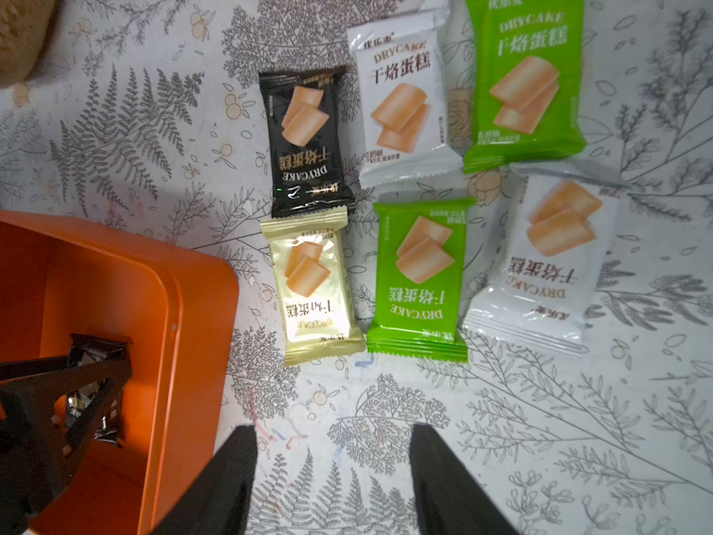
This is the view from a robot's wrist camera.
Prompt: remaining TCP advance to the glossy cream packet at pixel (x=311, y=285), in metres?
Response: roughly 0.091 m

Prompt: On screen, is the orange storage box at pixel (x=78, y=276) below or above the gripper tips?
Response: above

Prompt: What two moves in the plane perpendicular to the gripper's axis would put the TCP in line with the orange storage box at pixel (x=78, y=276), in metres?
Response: 0.210 m left and 0.027 m down

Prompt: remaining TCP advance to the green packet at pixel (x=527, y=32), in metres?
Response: roughly 0.111 m

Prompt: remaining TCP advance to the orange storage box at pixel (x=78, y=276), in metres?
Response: roughly 0.154 m

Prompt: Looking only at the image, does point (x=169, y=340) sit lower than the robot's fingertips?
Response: no

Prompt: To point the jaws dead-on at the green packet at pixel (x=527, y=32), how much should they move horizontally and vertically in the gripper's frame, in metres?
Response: 0.090 m right and 0.117 m up

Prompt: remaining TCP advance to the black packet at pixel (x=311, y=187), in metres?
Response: roughly 0.113 m

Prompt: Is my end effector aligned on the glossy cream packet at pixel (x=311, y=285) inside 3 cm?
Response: yes

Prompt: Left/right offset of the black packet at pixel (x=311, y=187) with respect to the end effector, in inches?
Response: 0.5 in left

